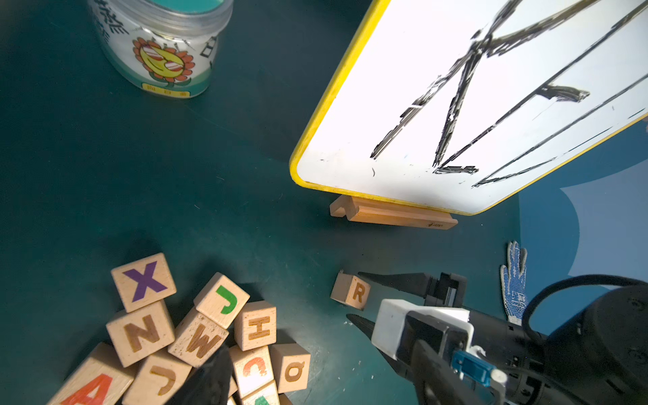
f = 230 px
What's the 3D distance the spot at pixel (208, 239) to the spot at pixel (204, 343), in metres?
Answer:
Roughly 0.078 m in a straight line.
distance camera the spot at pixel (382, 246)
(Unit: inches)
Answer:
12.6 in, roughly.
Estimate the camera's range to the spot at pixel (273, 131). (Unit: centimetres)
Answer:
Close to 24.2 cm.
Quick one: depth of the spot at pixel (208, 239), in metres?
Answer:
Around 0.200 m.
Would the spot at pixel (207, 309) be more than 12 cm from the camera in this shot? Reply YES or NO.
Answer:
YES.
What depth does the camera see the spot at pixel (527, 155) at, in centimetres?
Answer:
Estimated at 25.0 cm.
